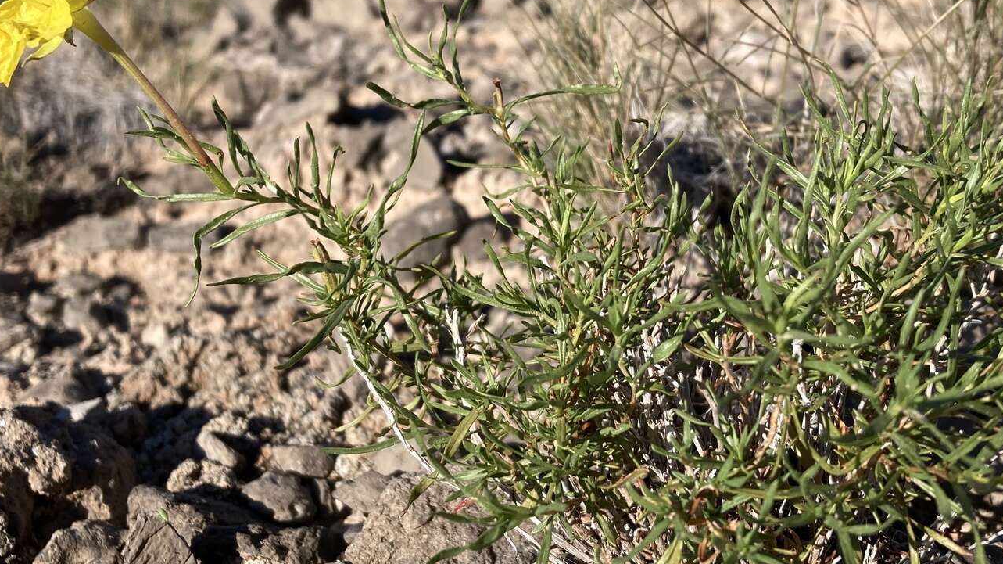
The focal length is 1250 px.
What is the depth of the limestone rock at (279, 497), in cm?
38.1
